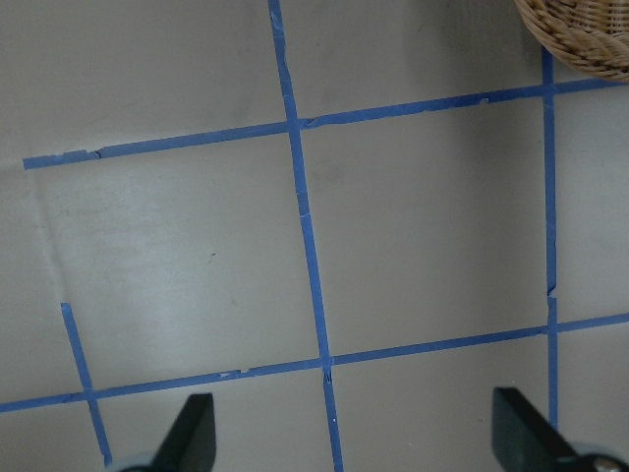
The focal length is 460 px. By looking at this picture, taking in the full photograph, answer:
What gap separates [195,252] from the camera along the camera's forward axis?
44.0 cm

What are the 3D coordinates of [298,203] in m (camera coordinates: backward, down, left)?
(-0.433, -0.031, 0.017)

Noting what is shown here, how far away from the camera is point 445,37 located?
0.40 meters

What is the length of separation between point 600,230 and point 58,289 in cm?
53.5

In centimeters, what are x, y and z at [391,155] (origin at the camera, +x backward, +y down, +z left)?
(-42.6, -7.5, -7.0)

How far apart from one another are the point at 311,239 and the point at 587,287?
11.23 inches

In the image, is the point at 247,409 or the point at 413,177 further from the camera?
the point at 247,409

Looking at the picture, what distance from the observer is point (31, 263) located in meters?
0.44

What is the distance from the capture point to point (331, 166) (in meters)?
0.43

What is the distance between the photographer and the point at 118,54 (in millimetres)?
398

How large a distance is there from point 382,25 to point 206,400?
14.27 inches

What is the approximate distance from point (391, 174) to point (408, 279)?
106 mm

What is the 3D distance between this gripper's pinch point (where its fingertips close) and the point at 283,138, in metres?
0.30

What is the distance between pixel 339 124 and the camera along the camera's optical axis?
1.371ft

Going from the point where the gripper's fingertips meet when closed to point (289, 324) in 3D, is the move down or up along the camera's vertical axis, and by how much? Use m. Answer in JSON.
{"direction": "down", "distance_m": 0.032}

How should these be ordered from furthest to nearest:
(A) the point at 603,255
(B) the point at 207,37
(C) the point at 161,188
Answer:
1. (A) the point at 603,255
2. (C) the point at 161,188
3. (B) the point at 207,37

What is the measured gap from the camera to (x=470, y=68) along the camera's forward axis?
16.17 inches

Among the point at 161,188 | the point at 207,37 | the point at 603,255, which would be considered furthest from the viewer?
the point at 603,255

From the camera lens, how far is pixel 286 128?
1.369 ft

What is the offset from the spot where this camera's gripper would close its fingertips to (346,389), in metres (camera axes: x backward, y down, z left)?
(-0.319, 0.104, -0.020)

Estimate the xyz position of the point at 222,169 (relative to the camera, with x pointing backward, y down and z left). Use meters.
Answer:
(-0.423, -0.061, 0.087)

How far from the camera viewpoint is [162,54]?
15.72 inches

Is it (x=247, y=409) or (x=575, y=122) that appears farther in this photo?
(x=247, y=409)

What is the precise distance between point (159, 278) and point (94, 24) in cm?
23.3

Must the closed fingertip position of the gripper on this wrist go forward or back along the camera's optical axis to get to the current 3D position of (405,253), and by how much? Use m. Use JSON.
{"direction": "forward", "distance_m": 0.288}

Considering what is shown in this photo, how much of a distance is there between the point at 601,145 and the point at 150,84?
1.379 ft

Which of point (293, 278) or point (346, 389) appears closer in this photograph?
point (293, 278)
